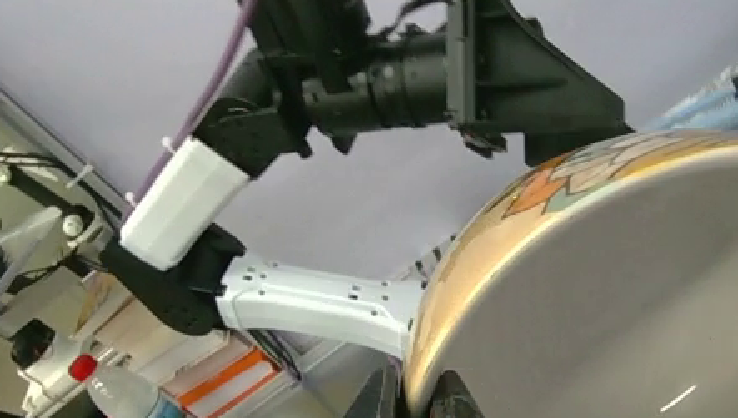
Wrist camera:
How far would I have to move to get from pixel (463, 94) to pixel (154, 155) in a straight line (inches)? A rough figure will do.
22 inches

Please report the distance between the lens and pixel (605, 102). (in inches) A rough figure will do.
15 inches

Tell me how far into the scene pixel (670, 255) sits, measured from the camera. (in inches) A rough figure will do.
7 inches

